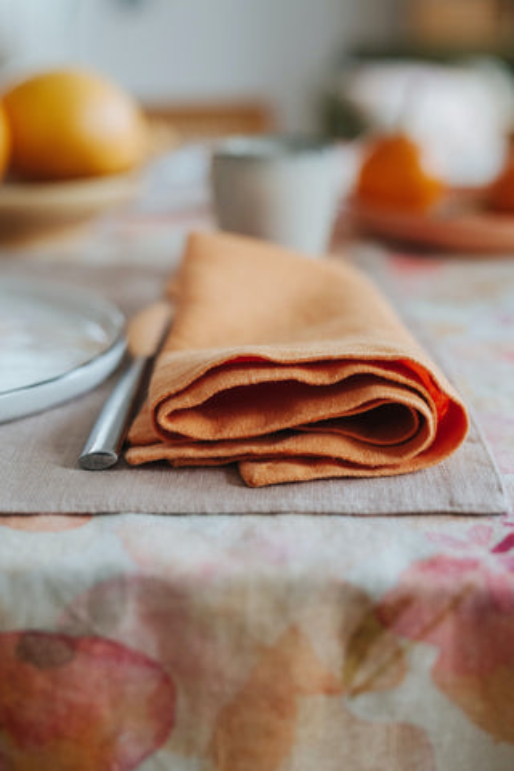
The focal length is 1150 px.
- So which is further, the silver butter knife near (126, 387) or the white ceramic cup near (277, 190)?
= white ceramic cup
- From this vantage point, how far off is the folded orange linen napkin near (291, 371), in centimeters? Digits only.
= 41.7
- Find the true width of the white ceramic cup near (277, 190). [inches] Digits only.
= 2.9
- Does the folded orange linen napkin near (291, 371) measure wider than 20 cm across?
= nope
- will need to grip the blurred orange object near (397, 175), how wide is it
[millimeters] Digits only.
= 53
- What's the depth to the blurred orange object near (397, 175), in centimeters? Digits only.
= 72.3
